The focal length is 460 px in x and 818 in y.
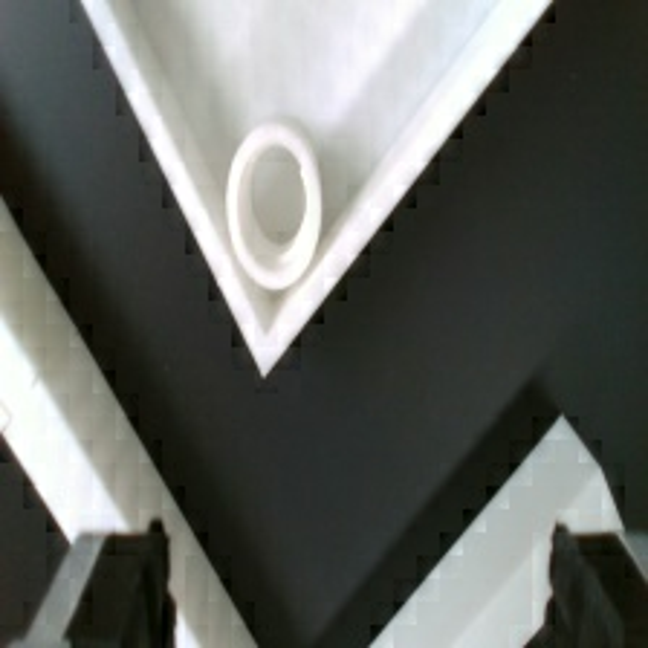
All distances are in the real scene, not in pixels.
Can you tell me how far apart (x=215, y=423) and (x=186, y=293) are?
3.4 cm

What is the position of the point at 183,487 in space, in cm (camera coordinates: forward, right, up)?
(20.3, -6.4, -4.2)

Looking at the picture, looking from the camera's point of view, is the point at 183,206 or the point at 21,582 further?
the point at 21,582

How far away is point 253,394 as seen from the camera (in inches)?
7.72

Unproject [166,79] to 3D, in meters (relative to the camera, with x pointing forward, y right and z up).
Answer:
(0.173, -0.061, 0.051)

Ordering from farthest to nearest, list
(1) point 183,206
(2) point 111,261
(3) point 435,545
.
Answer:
(3) point 435,545, (2) point 111,261, (1) point 183,206

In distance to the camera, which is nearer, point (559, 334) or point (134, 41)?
point (134, 41)

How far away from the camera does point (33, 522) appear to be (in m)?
0.201

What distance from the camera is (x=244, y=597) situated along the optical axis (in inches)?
8.37

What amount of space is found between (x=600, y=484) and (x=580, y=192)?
6.8 cm

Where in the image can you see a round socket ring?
(276, 203)

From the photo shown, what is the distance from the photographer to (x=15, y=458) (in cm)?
19.6

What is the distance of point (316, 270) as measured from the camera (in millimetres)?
163

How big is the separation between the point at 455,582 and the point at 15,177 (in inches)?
7.91

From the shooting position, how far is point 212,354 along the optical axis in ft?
0.631

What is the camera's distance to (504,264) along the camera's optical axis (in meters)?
0.193

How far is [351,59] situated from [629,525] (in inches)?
7.04

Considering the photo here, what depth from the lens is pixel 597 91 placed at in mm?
185
